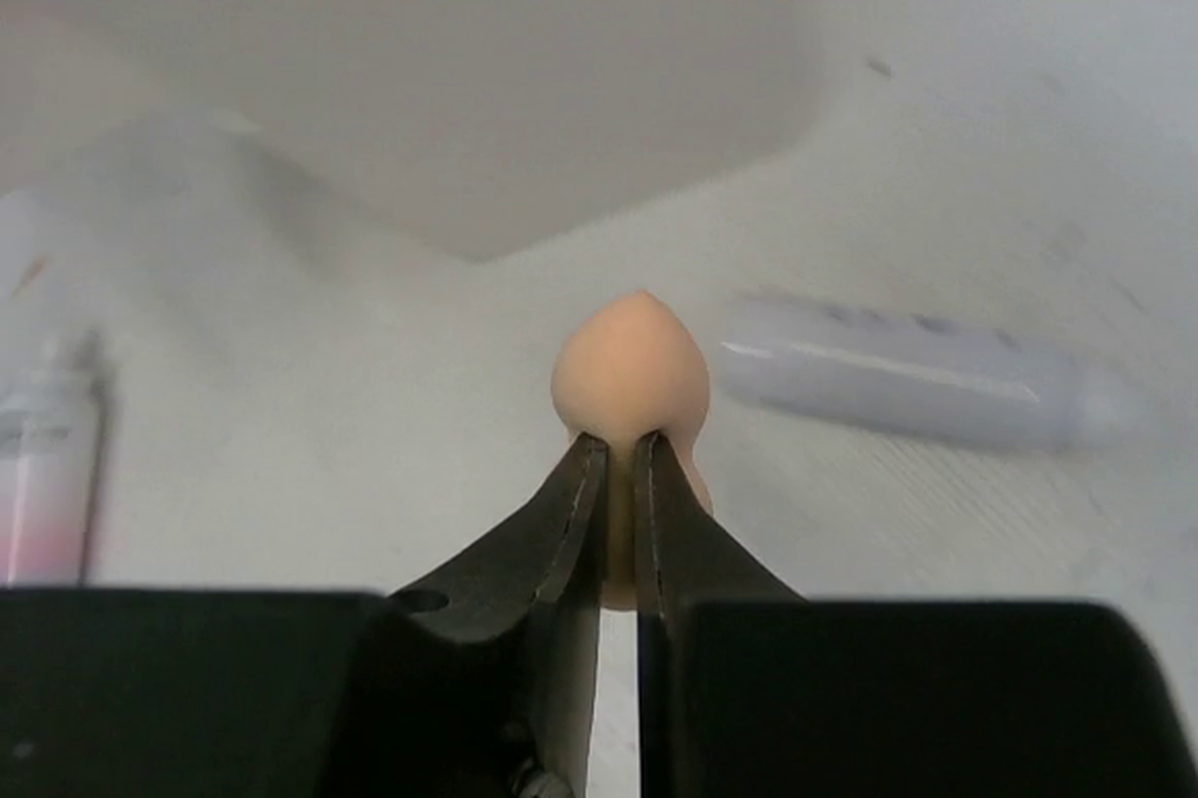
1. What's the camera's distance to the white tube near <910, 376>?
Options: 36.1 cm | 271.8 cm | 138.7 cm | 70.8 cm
36.1 cm
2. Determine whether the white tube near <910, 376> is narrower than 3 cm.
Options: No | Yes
No
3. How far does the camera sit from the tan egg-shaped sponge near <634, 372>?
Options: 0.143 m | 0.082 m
0.143 m
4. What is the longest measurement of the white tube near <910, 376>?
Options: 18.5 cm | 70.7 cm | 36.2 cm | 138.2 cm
18.5 cm
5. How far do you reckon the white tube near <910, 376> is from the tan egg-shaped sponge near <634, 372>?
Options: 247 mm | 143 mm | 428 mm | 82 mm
247 mm
